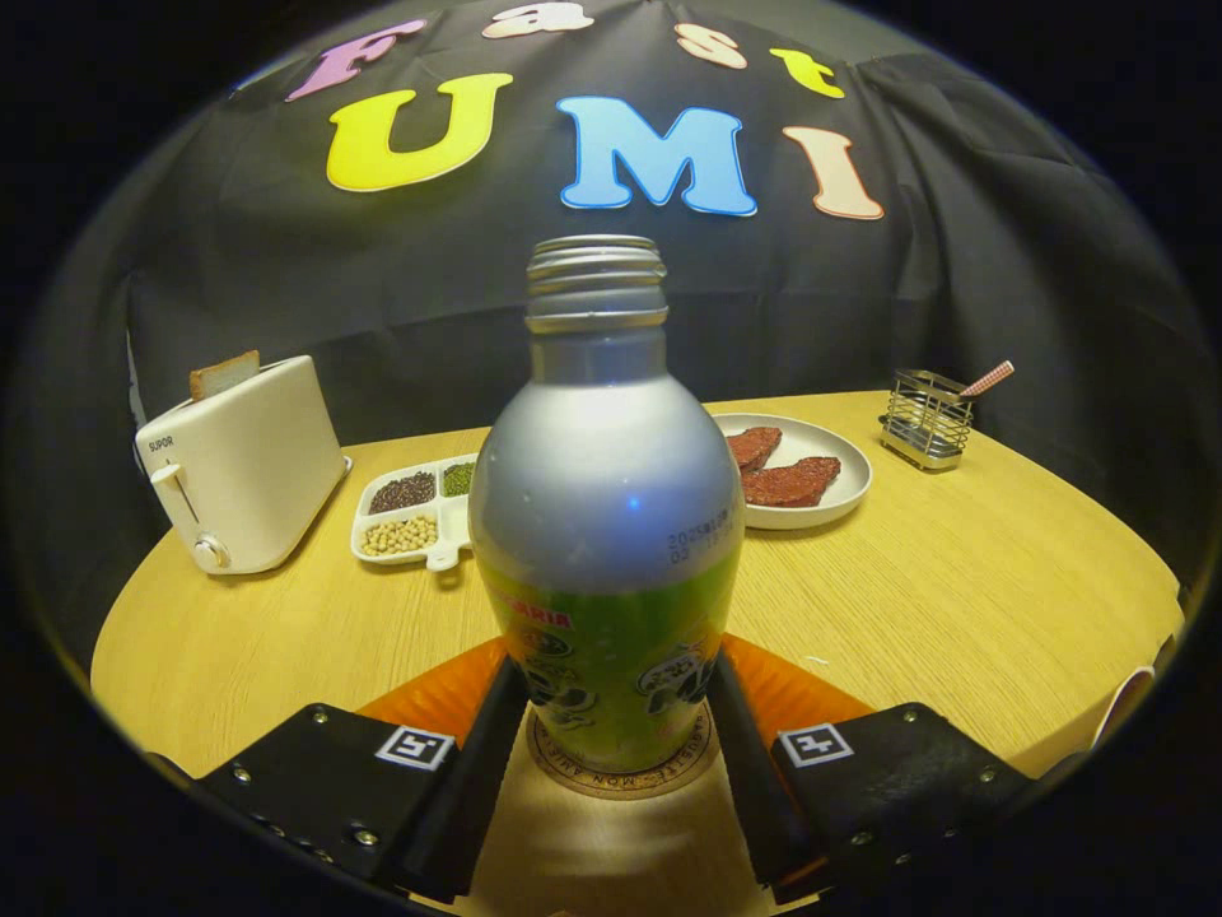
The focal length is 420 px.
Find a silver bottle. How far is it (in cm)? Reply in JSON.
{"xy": [609, 482], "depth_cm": 7.3}
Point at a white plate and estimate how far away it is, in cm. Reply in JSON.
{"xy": [806, 441], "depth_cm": 40.1}
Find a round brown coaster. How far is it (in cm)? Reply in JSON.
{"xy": [653, 781], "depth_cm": 12.4}
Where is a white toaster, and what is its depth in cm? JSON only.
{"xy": [269, 441], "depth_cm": 24.8}
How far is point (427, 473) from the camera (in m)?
0.382
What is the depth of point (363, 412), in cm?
52.4
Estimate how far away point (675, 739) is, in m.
0.124
